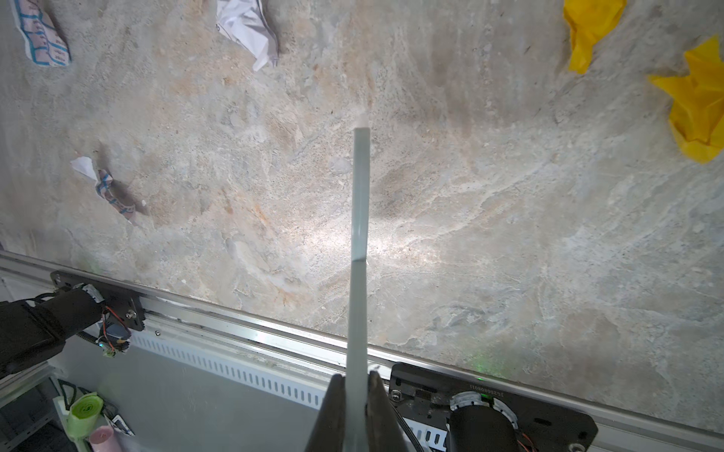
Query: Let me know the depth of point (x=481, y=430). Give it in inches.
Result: around 9.4 inches
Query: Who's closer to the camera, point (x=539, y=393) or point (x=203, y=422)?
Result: point (x=539, y=393)
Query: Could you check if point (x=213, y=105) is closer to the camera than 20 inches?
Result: yes
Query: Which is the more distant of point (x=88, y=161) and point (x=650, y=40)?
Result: point (x=88, y=161)
